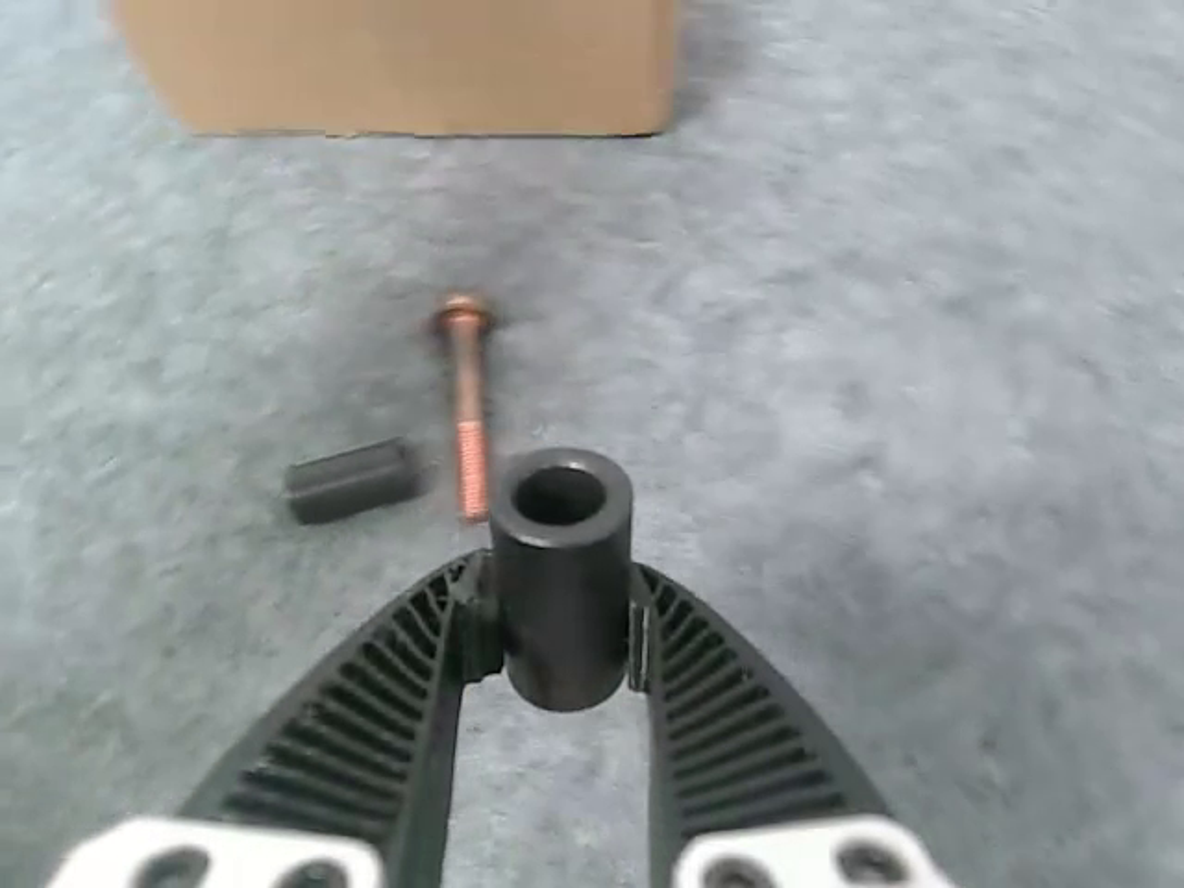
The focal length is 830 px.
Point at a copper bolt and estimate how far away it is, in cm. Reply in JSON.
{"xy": [463, 319], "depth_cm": 26.4}
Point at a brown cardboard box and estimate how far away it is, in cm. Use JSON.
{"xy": [235, 65], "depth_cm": 29.2}
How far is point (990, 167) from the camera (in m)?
0.299
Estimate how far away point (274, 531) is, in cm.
24.8
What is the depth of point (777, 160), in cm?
30.5
